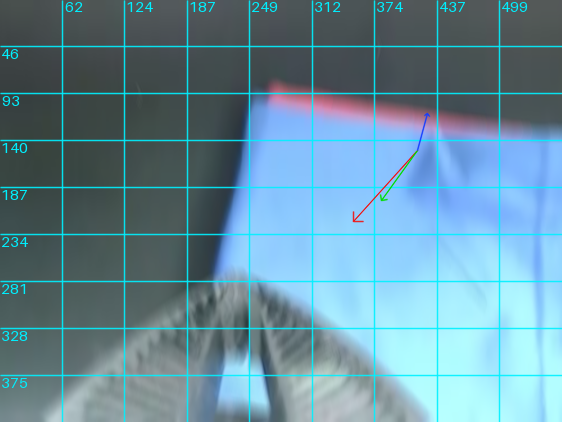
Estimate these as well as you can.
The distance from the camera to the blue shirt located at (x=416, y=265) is 25.9 cm.
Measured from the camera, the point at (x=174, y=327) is 10.6 cm away.
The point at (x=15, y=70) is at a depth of 30.2 cm.
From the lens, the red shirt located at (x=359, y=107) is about 29.2 cm away.
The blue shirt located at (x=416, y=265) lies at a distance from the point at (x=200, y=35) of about 18.7 cm.
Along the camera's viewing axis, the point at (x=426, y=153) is 27.6 cm out.
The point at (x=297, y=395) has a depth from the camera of 9.0 cm.
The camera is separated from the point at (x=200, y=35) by 31.5 cm.
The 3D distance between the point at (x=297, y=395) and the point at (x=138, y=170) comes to 22.8 cm.
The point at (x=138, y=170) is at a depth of 29.4 cm.
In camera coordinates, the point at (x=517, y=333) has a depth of 24.7 cm.
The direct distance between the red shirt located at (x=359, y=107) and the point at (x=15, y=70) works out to 20.4 cm.
